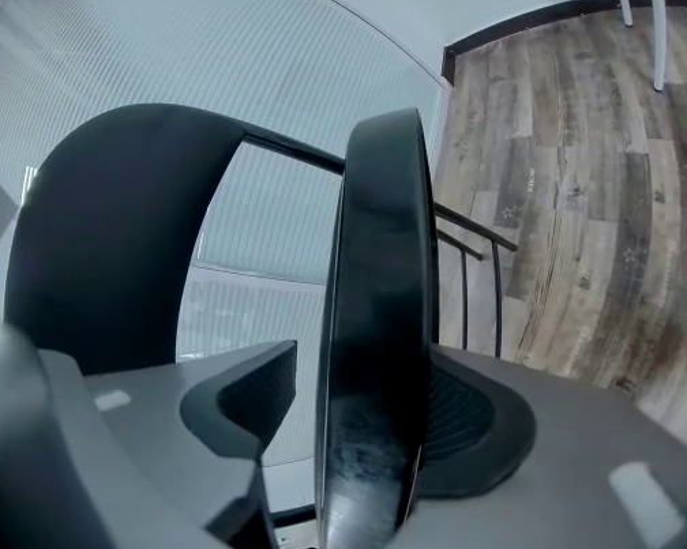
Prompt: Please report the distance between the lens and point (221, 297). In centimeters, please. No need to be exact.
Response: 60

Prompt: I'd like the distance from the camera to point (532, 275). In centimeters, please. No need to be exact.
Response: 50

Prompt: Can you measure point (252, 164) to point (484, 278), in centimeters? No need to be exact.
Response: 85

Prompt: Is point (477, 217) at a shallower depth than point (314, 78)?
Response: nope

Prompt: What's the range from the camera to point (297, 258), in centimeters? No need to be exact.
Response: 67

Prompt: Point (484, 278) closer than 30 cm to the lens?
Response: nope

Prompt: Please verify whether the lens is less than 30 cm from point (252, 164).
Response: nope

